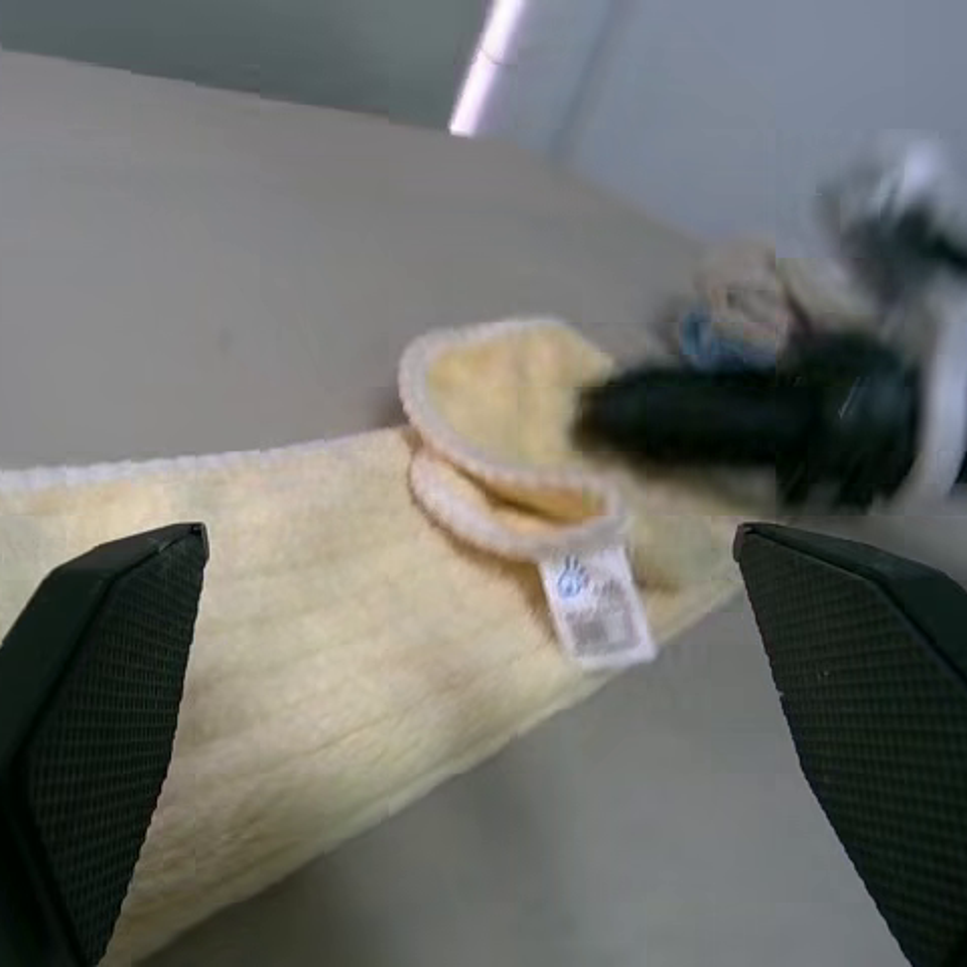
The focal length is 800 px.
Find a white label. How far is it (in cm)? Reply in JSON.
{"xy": [601, 623], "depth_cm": 23.0}
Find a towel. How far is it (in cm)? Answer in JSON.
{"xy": [373, 653], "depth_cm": 20.3}
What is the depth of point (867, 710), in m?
0.077
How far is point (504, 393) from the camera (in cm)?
30.3
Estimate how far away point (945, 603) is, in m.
0.073
